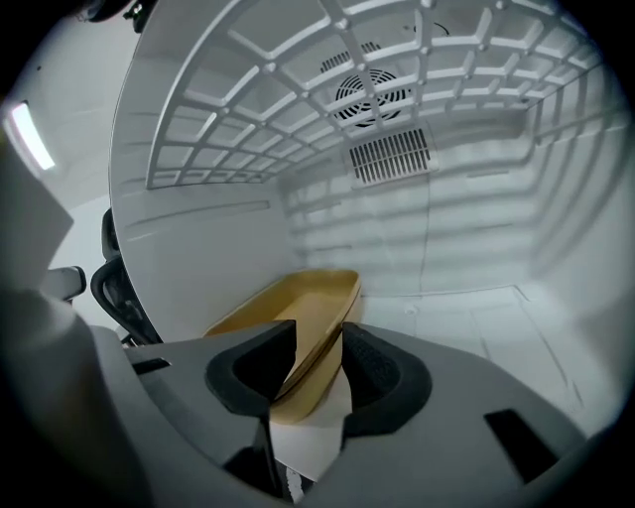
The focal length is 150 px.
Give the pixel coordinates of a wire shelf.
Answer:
(297, 119)

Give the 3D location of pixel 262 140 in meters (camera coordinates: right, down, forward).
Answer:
(-0.083, -0.167, 0.183)

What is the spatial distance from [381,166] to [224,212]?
19.0cm

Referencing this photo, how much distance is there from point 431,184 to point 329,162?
12.1cm

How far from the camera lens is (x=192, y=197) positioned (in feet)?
0.421

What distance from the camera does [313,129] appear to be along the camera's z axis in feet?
0.516

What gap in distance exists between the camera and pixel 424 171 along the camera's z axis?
0.129 metres

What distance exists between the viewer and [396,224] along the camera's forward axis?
162 mm

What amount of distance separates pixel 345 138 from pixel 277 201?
0.436ft

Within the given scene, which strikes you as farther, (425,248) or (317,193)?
(317,193)

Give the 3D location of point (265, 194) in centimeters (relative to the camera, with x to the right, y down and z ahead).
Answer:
(-7.9, -8.6, 20.6)

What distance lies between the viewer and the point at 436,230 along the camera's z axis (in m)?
0.142

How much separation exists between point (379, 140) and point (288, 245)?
19.3 cm

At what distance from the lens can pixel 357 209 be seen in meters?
0.176

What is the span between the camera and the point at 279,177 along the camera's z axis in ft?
0.692

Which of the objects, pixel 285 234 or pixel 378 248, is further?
pixel 285 234

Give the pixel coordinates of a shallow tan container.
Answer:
(304,304)

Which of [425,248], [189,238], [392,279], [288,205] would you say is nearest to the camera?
[189,238]

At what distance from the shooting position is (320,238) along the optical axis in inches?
8.34
